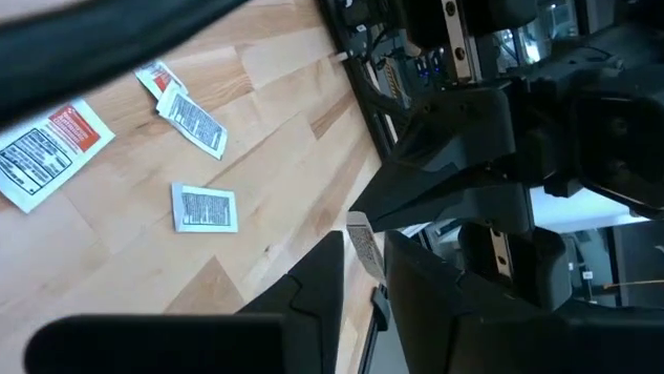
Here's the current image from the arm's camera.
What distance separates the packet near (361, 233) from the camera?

5.8 inches

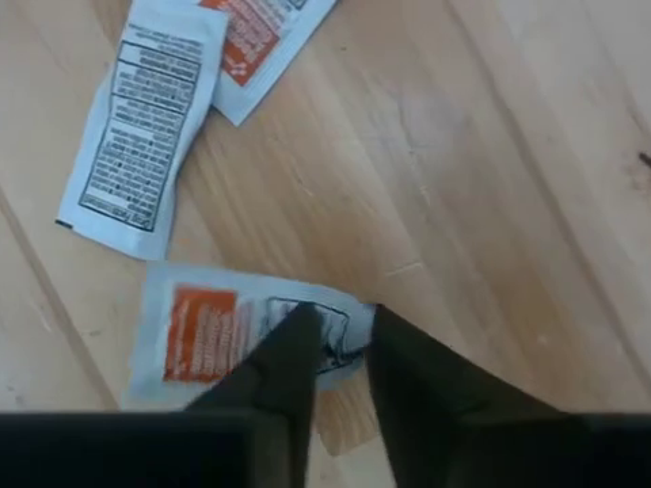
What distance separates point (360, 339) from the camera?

3.4 inches

